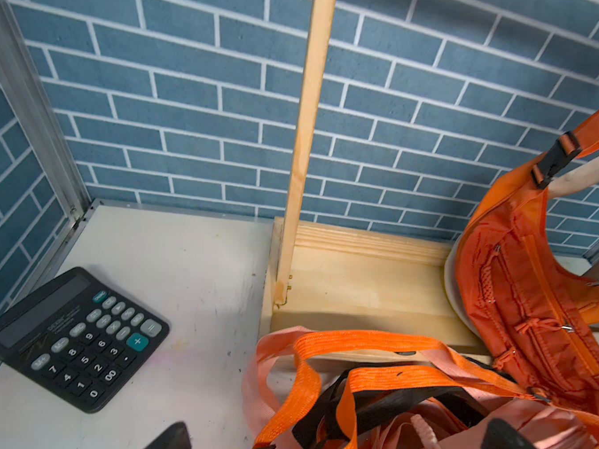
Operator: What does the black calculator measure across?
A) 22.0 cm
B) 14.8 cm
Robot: B
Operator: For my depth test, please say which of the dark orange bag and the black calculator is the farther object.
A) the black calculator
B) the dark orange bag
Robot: B
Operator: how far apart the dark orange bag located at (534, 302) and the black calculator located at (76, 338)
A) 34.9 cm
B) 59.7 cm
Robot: B
